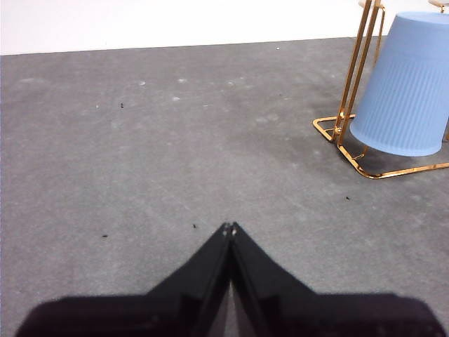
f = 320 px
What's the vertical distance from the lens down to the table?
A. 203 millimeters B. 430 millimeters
A.
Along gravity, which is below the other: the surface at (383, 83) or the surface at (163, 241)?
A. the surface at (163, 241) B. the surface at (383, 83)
A.
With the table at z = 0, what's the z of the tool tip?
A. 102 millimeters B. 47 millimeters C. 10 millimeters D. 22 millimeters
A.
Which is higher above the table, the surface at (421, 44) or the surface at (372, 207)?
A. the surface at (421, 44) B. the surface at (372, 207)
A.
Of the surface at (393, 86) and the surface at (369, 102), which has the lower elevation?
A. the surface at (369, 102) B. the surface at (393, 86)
A.
